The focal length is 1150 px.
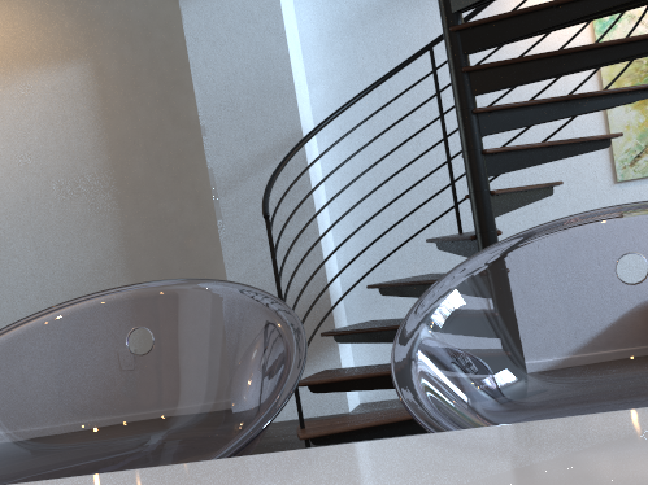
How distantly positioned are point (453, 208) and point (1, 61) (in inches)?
123

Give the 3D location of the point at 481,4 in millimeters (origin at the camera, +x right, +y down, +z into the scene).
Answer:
(697, -1054, 5160)

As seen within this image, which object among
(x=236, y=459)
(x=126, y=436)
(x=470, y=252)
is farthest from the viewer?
(x=470, y=252)

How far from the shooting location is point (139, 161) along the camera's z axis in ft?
23.6

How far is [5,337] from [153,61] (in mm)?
5768

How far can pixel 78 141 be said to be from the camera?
7.29m

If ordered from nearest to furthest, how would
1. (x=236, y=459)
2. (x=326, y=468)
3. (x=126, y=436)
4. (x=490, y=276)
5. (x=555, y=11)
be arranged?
(x=326, y=468) < (x=236, y=459) < (x=490, y=276) < (x=126, y=436) < (x=555, y=11)

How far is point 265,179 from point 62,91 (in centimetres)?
155

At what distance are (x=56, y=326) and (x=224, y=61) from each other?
5.29m

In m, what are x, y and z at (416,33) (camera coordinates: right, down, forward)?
(0.53, -1.21, 6.74)

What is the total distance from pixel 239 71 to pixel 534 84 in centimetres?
169

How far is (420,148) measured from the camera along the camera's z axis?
6767 millimetres

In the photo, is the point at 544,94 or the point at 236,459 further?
the point at 544,94

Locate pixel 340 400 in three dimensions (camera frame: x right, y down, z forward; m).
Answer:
(0.10, 0.92, 6.64)

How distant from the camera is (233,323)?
149 centimetres

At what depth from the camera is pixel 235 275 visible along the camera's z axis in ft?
22.2

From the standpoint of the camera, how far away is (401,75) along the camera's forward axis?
6775 mm

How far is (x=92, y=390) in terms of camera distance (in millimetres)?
1546

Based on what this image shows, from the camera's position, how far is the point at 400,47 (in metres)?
6.77

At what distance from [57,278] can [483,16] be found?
10.2 feet

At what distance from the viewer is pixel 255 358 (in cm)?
144

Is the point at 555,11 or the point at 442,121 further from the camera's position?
the point at 442,121

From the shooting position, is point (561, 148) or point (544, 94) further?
point (544, 94)
